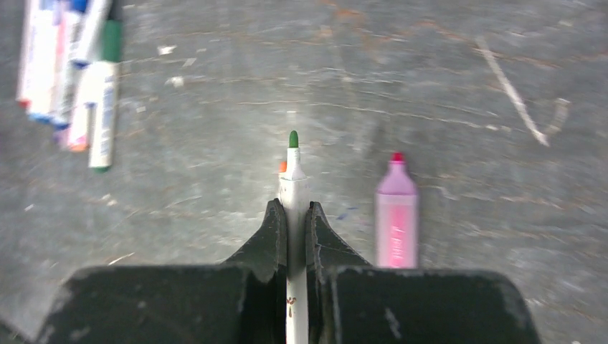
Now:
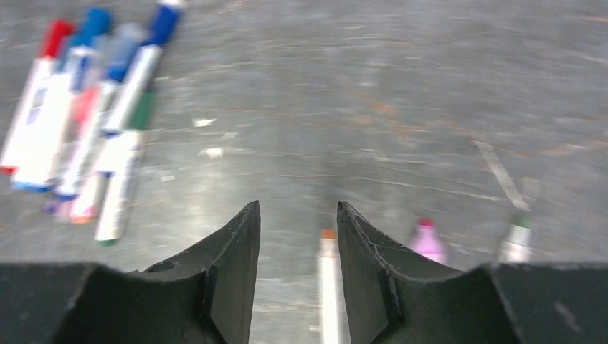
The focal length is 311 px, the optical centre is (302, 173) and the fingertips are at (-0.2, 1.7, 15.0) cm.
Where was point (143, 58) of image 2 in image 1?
out of view
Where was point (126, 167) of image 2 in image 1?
[104, 98]
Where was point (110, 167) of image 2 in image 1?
[91, 98]
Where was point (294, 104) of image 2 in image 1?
[250, 20]
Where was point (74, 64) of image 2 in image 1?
out of view
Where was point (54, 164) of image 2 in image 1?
[53, 96]
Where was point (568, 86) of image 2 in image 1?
out of view
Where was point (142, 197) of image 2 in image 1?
[123, 128]
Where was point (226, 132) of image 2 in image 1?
[188, 58]
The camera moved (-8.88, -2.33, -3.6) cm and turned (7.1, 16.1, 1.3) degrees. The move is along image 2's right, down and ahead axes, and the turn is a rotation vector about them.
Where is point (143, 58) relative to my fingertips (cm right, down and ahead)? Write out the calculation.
In image 1: out of view, so can't triangulate
Depth ≈ 22.2 cm
Right of the camera = (x - centre x) * depth / focal length = (143 - 302) * 22.2 / 311 = -11.3 cm
Down from the camera = (y - centre y) * depth / focal length = (58 - 173) * 22.2 / 311 = -8.2 cm
Offset = (right, down, depth) - fingertips = (-11.3, -8.2, 22.2) - (-0.2, 1.7, 15.0) = (-11.1, -9.9, 7.2) cm
Between the fingers? no
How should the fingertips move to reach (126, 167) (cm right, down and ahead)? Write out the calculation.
In image 1: (104, 98)
Lens distortion: small
With the camera's turn undone = (104, 98) rotated by (-7.1, -16.1, -1.3) degrees = (-44, 130)
Parallax in x = -44 - 126 = -170 px
Pixels from centre = -44 - 302 = -346 px
Depth = (focal length * move right - pixels from centre * move ahead) / parallax = (311 * (-8.88) - (-346) * (-3.6)) / (-170) = (-2761.68 - 1245.6) / (-170) = -4007.28 / (-170) = 23.6 cm
Right of the camera ≈ -13.5 cm
Down from the camera ≈ -0.4 cm
Offset = (right, down, depth) - fingertips = (-13.5, -0.4, 23.6) - (-0.2, 1.7, 15.0) = (-13.3, -2.1, 8.6) cm
Between the fingers? no
